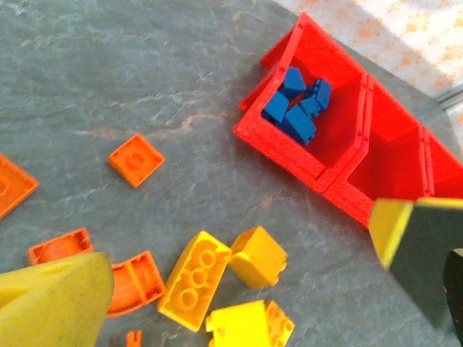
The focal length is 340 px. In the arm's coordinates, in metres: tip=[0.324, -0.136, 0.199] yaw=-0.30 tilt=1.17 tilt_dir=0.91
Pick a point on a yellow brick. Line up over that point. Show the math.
Yellow brick: pixel (257, 260)
Where the gripper would land: (91, 323)
Offset right in the image: about 0.107 m
Offset up in the image: about 0.051 m
Image right, in the arm's axes = (cos(yaw), sin(yaw)) = (cos(-0.30), sin(-0.30)) = (0.955, -0.296)
Image up, in the arm's axes = (-sin(yaw), cos(yaw)) = (0.296, 0.955)
Move = offset right * image right + offset up * image up = 0.107 * (0.955, -0.296) + 0.051 * (0.296, 0.955) = (0.117, 0.017) m
New position = tip + move = (0.324, -0.136) + (0.117, 0.017) = (0.441, -0.119) m
Distance to move = sqrt(0.117^2 + 0.017^2) = 0.118 m
Lined up to begin with (within 0.02 m)? 0.118 >= 0.02, so no
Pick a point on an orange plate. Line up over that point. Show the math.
Orange plate: pixel (73, 243)
Where the gripper would land: (91, 323)
Offset right in the image: about -0.025 m
Offset up in the image: about 0.045 m
Image right, in the arm's axes = (cos(yaw), sin(yaw)) = (cos(-0.30), sin(-0.30)) = (0.955, -0.296)
Image up, in the arm's axes = (-sin(yaw), cos(yaw)) = (0.296, 0.955)
Move = offset right * image right + offset up * image up = -0.025 * (0.955, -0.296) + 0.045 * (0.296, 0.955) = (-0.011, 0.050) m
New position = tip + move = (0.324, -0.136) + (-0.011, 0.050) = (0.313, -0.086) m
Distance to move = sqrt((-0.011)^2 + 0.050^2) = 0.051 m
Lined up to begin with (within 0.02 m)? 0.051 >= 0.02, so no
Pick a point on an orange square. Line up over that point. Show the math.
Orange square: pixel (134, 159)
Where the gripper would land: (91, 323)
Offset right in the image: about -0.001 m
Offset up in the image: about 0.118 m
Image right, in the arm's axes = (cos(yaw), sin(yaw)) = (cos(-0.30), sin(-0.30)) = (0.955, -0.296)
Image up, in the arm's axes = (-sin(yaw), cos(yaw)) = (0.296, 0.955)
Move = offset right * image right + offset up * image up = -0.001 * (0.955, -0.296) + 0.118 * (0.296, 0.955) = (0.034, 0.113) m
New position = tip + move = (0.324, -0.136) + (0.034, 0.113) = (0.358, -0.023) m
Distance to move = sqrt(0.034^2 + 0.113^2) = 0.118 m
Lined up to begin with (within 0.02 m)? 0.118 >= 0.02, so no
